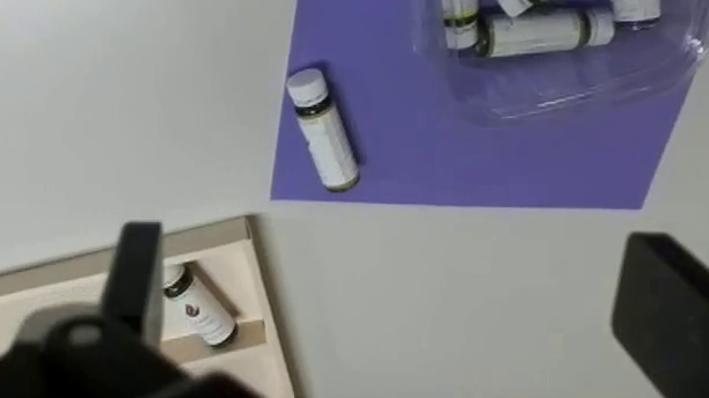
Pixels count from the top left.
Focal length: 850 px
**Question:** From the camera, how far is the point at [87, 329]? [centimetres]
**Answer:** ~11.2 cm

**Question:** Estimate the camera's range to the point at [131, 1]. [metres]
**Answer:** ~0.457 m

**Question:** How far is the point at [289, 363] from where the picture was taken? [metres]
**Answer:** ~0.631 m

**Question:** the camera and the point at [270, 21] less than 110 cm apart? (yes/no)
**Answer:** Yes

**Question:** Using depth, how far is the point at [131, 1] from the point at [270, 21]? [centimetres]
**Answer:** ~8.0 cm

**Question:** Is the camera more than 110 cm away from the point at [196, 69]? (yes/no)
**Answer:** No

